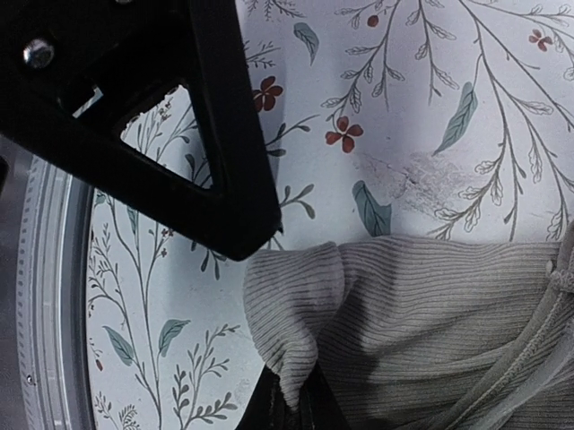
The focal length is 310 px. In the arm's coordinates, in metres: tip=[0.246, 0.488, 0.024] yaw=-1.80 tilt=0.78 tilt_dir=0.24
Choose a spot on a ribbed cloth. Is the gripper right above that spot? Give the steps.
Ribbed cloth: at (413, 322)
Going straight down, the gripper lands at: (307, 359)
Gap right in the picture: about 0.039 m
Gap up in the picture: about 0.014 m
Picture right, in the arm's axes = (cos(yaw), sin(yaw)) = (cos(-1.80), sin(-1.80)) = (-0.227, -0.974)
Picture up, in the arm's axes = (-sin(yaw), cos(yaw)) = (0.974, -0.227)
Move = gap right * picture right + gap up * picture up = 0.039 * (-0.227, -0.974) + 0.014 * (0.974, -0.227) = (0.005, -0.041) m
Target = tip + move = (0.246, 0.488) + (0.005, -0.041) = (0.251, 0.447) m
Distance to move = sqrt(0.005^2 + (-0.041)^2) = 0.041 m
Lined up (within 0.02 m)? 0.041 >= 0.02, so no
